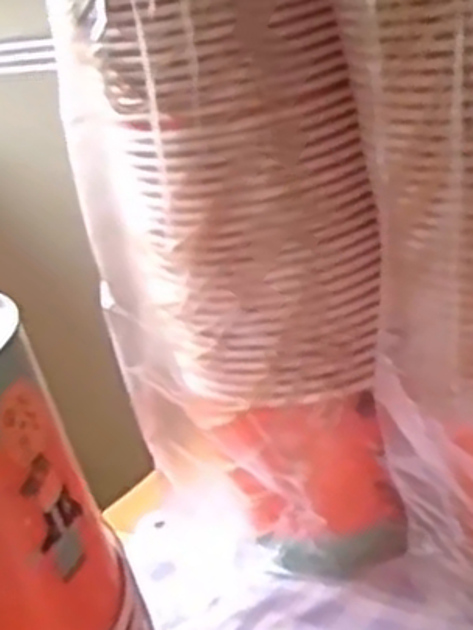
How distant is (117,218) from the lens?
0.650 m

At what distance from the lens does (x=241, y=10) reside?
0.549 metres

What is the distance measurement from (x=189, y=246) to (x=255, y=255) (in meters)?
0.038

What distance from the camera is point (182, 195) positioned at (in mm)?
596

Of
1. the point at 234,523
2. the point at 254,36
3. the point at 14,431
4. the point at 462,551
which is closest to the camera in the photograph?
the point at 14,431

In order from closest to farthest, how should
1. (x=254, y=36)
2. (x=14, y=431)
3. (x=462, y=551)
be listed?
(x=14, y=431), (x=254, y=36), (x=462, y=551)

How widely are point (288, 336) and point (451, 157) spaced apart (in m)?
0.173

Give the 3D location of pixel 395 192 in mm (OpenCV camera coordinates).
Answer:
(78, -60, 527)

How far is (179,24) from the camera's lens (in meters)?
0.551

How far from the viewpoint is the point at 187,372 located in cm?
68.9

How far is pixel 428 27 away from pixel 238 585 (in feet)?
1.269

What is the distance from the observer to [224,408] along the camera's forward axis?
2.162ft

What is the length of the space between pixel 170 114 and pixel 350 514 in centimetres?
27.0

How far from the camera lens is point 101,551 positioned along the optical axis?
1.495 feet

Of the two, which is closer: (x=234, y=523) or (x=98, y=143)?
(x=98, y=143)

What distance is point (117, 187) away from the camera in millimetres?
635

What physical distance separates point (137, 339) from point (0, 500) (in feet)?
0.858

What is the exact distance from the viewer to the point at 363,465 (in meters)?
0.662

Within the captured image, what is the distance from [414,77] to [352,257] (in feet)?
0.459

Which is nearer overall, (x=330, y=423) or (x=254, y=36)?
(x=254, y=36)

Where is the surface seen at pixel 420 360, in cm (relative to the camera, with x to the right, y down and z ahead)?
(9.3, 2.3, 54.7)

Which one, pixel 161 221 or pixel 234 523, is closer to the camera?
pixel 161 221

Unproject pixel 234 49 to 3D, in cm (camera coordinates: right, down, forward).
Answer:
(-0.1, -13.6, 55.4)
